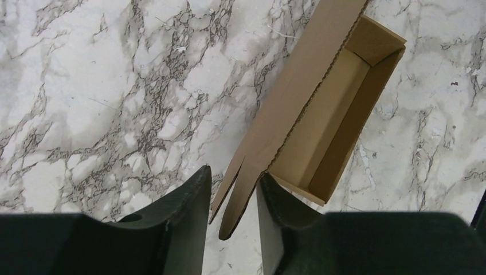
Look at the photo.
Prompt: hmm, the plain brown cardboard box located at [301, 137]... left of my hand or right?
Response: right

Prompt: Going 20 centimetres along the direction the fingers point: short of the plain brown cardboard box still? Yes or no?
Response: no

